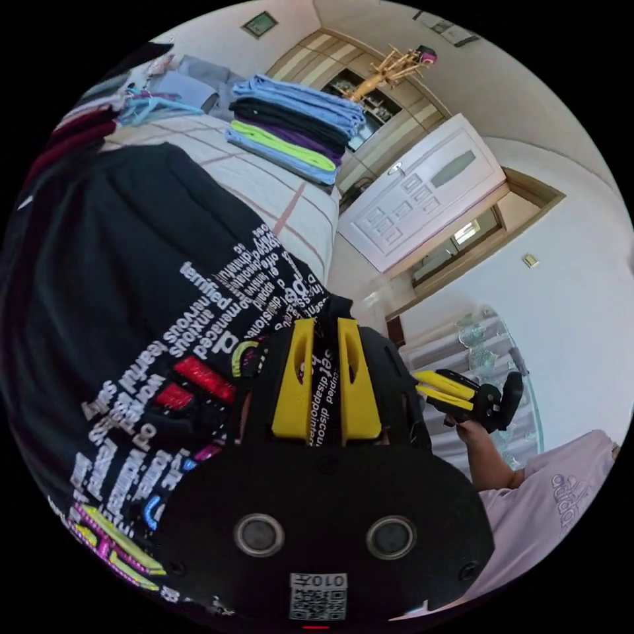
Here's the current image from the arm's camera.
<question>I need to know: is the spot at pixel (199,430) over 9 in from the camera?
A: Yes
B: No</question>
<answer>B: No</answer>
<question>I need to know which is nearer the camera, the spot at pixel (366,264) or the spot at pixel (472,327).
A: the spot at pixel (472,327)
B: the spot at pixel (366,264)</question>
<answer>A: the spot at pixel (472,327)</answer>
<question>I'd like the distance from the camera to the spot at pixel (391,257).
A: 101.6 in
B: 191.8 in</question>
<answer>A: 101.6 in</answer>
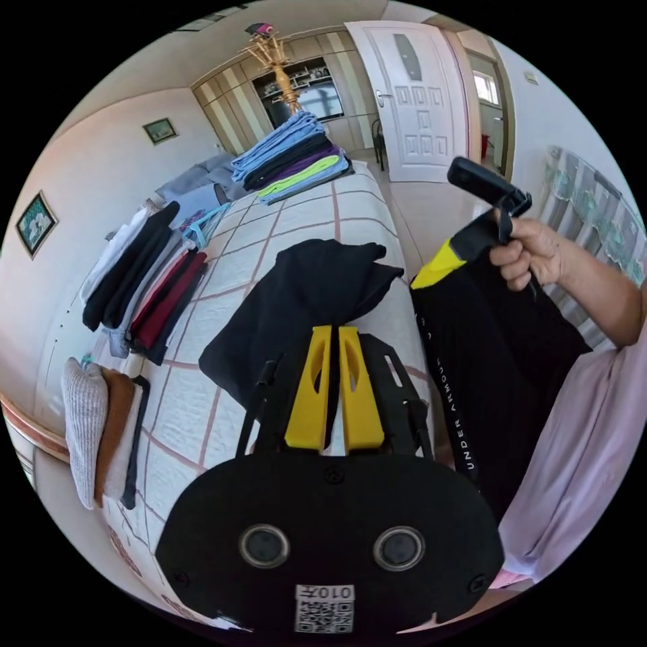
<question>I need to know: is the spot at pixel (444,201) over 28 in from the camera?
A: No
B: Yes</question>
<answer>B: Yes</answer>
<question>I need to know which is nearer the camera, the spot at pixel (251,204) or the spot at pixel (458,333).
A: the spot at pixel (251,204)
B: the spot at pixel (458,333)</question>
<answer>B: the spot at pixel (458,333)</answer>
<question>I'd like the distance from the camera to the spot at pixel (200,389).
A: 13.8 in
B: 19.6 in
C: 9.8 in
D: 27.8 in</question>
<answer>A: 13.8 in</answer>
